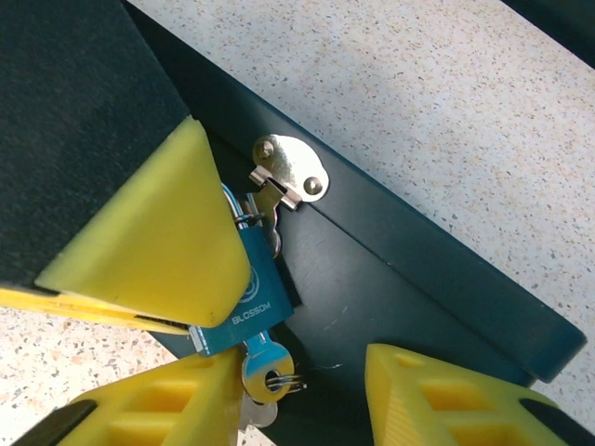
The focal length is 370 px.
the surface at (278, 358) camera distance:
9 cm.
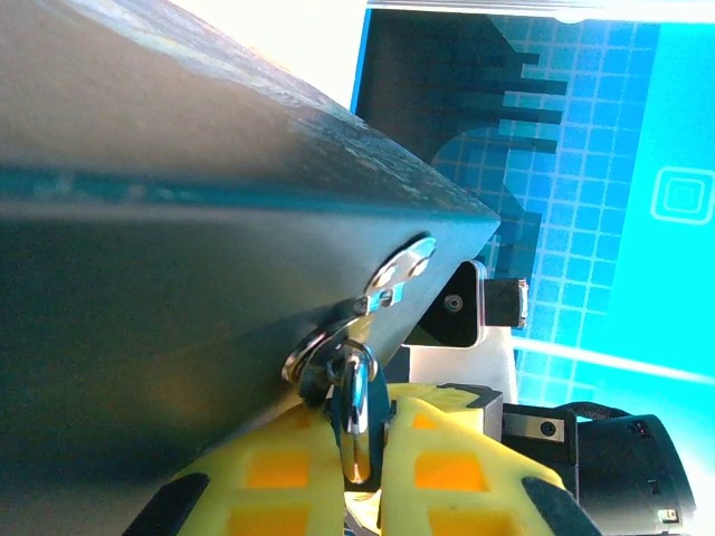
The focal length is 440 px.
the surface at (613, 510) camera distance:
21 cm.
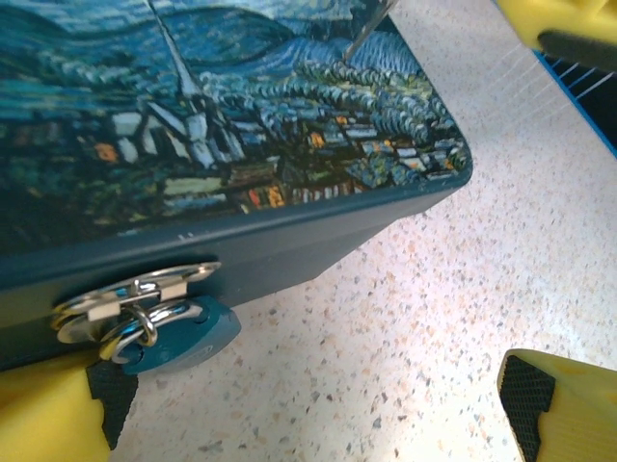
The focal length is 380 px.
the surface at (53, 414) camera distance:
7 cm.
